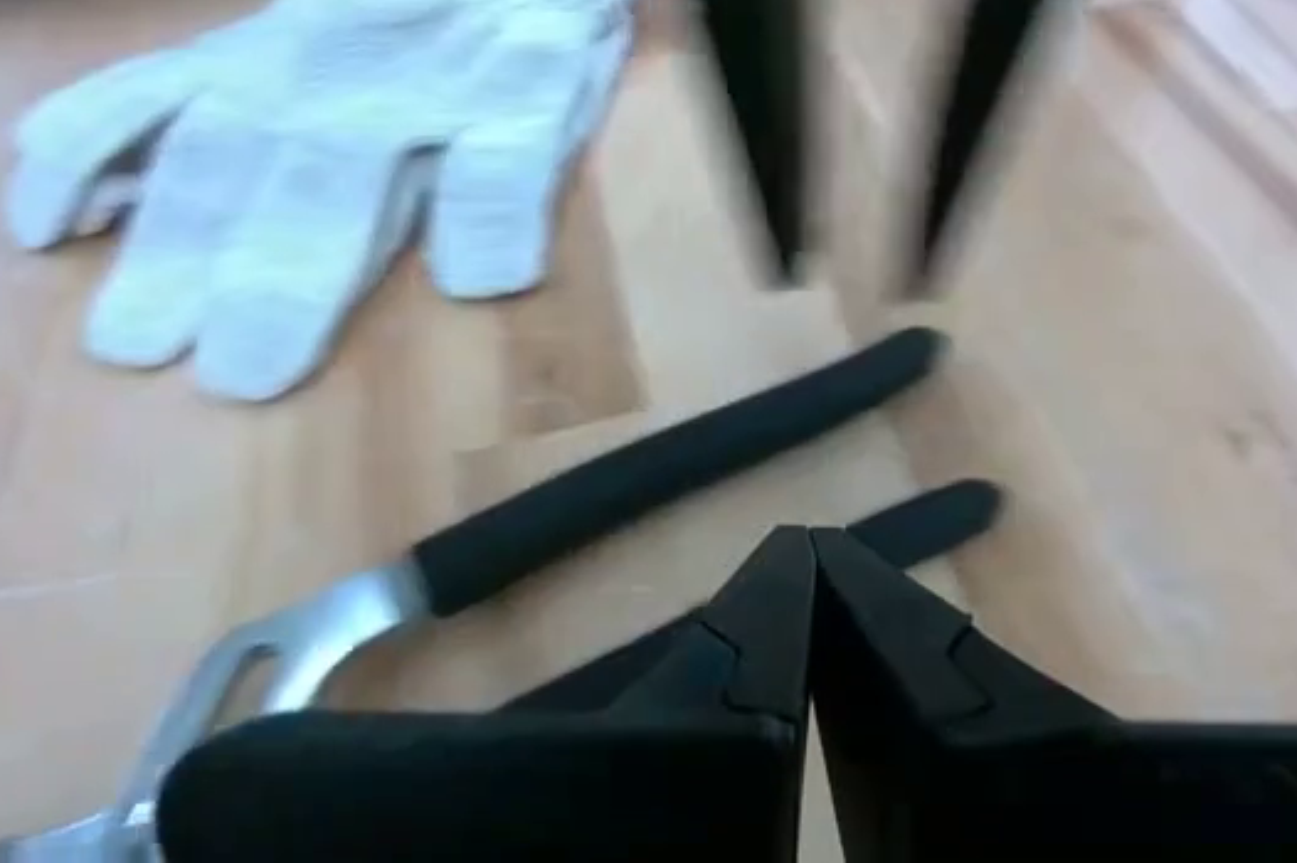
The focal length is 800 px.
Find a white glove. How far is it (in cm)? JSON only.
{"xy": [309, 173], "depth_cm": 18.8}
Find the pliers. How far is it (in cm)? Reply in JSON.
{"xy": [679, 469], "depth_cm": 15.1}
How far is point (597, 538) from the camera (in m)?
0.151
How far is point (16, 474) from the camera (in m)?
0.163
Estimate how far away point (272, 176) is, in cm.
18.8
